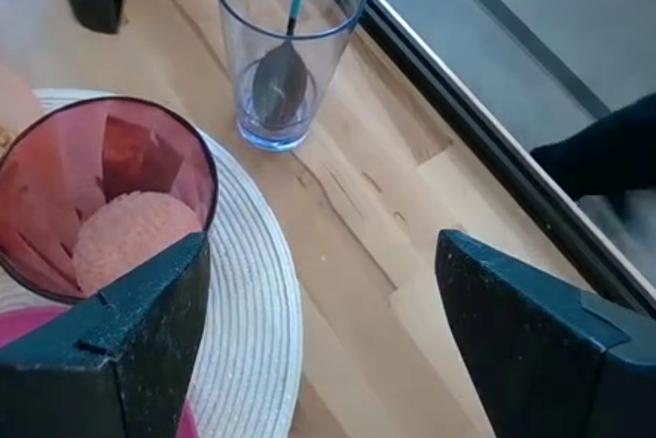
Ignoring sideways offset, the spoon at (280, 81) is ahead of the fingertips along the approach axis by 199 millimeters.
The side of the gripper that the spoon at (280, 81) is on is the left.
